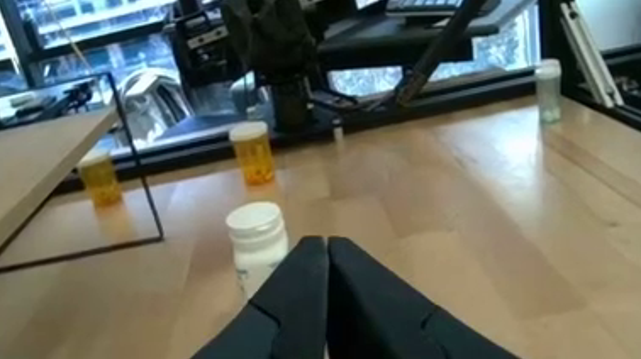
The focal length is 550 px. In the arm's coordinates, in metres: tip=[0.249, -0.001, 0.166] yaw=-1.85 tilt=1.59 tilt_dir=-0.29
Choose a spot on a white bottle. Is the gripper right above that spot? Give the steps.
White bottle: pixel (255, 220)
Spot straight below the gripper: below the picture
Gap right in the picture ≈ -0.046 m
Gap up in the picture ≈ 0.259 m
Picture right, in the arm's axes = (cos(yaw), sin(yaw)) = (cos(-1.85), sin(-1.85)) = (-0.276, -0.961)
Picture up, in the arm's axes = (-sin(yaw), cos(yaw)) = (0.961, -0.276)
Move = gap right * picture right + gap up * picture up = -0.046 * (-0.276, -0.961) + 0.259 * (0.961, -0.276) = (0.262, -0.027) m
Goal = tip + move = (0.249, -0.001) + (0.262, -0.027) = (0.511, -0.028) m
Distance to move = sqrt(0.262^2 + (-0.027)^2) = 0.263 m
Lined up (within 0.02 m)? 0.263 >= 0.02, so no
